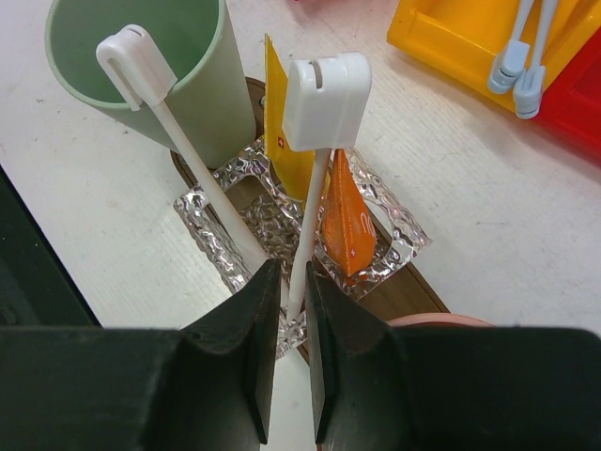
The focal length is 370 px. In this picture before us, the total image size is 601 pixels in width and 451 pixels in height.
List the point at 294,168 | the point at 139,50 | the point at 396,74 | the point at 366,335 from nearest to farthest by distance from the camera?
1. the point at 366,335
2. the point at 139,50
3. the point at 294,168
4. the point at 396,74

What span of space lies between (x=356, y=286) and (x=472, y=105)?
0.206m

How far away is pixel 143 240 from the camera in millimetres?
317

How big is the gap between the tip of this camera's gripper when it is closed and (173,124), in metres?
0.082

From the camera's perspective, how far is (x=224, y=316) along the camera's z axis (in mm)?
88

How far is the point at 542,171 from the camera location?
0.928ft

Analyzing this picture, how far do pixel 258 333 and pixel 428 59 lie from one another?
0.896ft

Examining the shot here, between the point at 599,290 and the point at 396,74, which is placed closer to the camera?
the point at 599,290

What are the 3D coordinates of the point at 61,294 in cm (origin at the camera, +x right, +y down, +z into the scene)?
(-20.6, 6.1, 31.8)

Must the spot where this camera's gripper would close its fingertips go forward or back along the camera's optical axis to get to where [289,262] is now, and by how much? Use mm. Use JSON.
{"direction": "forward", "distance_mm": 64}

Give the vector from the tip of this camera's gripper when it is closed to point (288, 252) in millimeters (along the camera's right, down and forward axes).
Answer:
(-3, -3, 62)

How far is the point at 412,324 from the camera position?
0.132 metres

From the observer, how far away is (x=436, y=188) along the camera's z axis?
0.291 m

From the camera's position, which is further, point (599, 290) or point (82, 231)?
point (82, 231)

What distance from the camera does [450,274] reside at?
0.279 meters

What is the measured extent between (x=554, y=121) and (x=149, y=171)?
0.320 meters

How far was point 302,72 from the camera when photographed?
9.9 cm

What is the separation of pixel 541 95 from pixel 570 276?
13.2 centimetres

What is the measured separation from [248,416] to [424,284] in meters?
0.213

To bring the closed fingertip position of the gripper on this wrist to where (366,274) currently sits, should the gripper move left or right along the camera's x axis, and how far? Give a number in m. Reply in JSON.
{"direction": "right", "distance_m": 0.036}

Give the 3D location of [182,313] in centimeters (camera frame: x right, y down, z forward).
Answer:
(-9.5, 7.3, 30.2)

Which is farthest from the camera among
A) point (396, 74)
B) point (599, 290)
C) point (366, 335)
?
point (396, 74)

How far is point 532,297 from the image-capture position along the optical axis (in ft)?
0.884

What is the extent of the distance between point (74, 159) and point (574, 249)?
16.70 inches

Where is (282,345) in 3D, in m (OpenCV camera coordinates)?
(-0.008, 0.059, 0.180)

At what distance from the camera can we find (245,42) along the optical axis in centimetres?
33.5

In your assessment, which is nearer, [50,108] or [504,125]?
[504,125]
